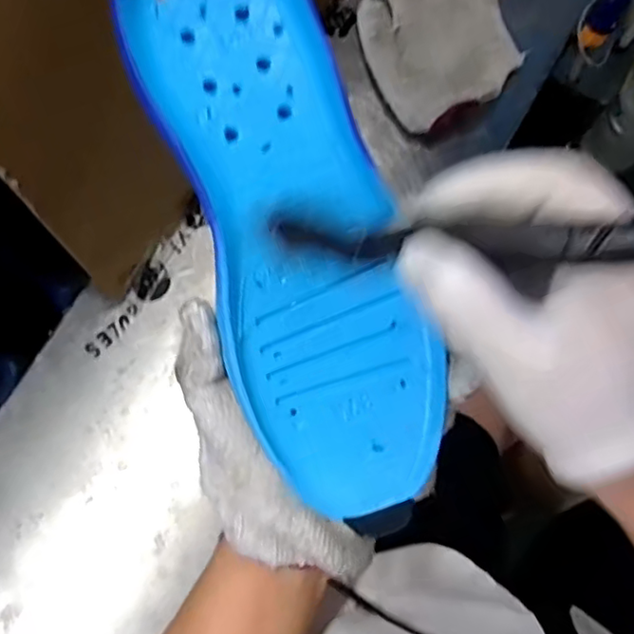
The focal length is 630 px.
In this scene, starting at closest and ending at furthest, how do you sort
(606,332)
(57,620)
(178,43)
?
(606,332)
(178,43)
(57,620)

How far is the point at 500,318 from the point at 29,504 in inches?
15.72

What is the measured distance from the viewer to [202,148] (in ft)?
0.850

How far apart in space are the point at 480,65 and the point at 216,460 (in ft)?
1.392

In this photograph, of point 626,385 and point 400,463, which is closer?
point 626,385

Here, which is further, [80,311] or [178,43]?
[80,311]

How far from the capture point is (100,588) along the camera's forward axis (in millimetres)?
446

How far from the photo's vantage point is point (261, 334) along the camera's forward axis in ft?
0.899

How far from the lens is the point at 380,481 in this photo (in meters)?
0.272

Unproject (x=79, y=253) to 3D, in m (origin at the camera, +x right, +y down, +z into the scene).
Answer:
(-0.164, -0.043, 0.422)

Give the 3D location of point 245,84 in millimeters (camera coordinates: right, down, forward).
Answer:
(-30, -96, 261)

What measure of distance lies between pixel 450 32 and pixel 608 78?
8.30 inches

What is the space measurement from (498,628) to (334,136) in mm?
262

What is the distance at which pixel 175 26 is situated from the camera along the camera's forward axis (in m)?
0.255

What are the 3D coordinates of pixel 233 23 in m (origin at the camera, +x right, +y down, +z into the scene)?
(-0.035, -0.120, 0.258)

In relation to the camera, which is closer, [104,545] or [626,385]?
[626,385]

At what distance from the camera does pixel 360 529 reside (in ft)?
0.850

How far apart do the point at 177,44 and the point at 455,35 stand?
0.374 m

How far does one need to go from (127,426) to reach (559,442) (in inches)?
13.61

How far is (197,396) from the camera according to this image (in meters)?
0.284

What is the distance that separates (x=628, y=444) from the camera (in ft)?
0.694

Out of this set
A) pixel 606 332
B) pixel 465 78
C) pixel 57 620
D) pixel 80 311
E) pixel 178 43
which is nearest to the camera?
pixel 606 332

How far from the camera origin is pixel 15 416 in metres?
0.469
